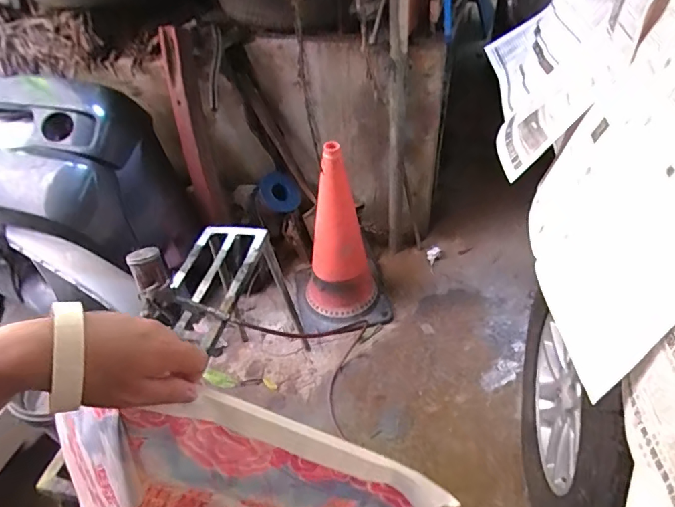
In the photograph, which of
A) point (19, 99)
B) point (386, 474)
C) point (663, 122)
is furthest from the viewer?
point (19, 99)

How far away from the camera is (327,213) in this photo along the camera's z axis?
5.539 ft

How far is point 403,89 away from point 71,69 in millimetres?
1336

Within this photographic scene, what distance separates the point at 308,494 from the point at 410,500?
0.328ft

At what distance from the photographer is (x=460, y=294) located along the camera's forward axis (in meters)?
2.069

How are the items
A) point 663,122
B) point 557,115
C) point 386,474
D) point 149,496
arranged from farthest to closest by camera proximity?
point 557,115 > point 663,122 > point 149,496 > point 386,474

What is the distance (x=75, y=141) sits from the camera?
5.740ft

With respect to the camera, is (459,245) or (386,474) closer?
(386,474)

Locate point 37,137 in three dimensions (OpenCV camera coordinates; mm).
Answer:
(-1016, -393, 1603)

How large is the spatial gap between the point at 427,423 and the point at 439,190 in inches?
54.33

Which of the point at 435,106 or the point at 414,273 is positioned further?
the point at 414,273

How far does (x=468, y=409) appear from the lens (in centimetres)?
163.9

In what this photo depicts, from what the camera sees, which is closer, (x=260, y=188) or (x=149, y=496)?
(x=149, y=496)

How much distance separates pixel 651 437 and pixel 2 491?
1.741 meters

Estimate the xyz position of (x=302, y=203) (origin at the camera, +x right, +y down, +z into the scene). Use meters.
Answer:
(-0.167, -0.236, 2.246)

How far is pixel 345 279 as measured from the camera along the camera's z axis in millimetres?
1841

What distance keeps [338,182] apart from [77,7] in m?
1.291

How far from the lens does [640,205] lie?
0.699m

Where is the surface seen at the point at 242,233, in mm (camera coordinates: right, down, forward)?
(-299, -62, 1483)

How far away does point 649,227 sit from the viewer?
677 millimetres

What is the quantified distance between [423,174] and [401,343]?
0.745 meters

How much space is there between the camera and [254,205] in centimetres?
229.0

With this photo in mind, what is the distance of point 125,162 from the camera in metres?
1.704
